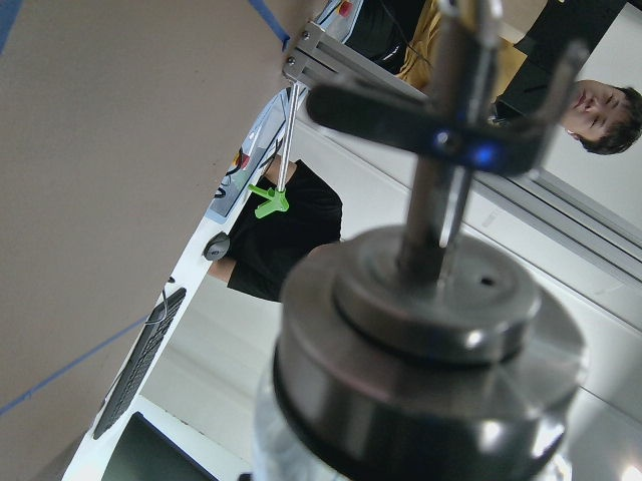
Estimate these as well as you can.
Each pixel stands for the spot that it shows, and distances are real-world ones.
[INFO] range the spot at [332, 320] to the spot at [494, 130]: 6.5 cm
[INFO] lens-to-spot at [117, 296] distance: 49.6 cm
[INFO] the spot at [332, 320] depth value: 12.8 cm
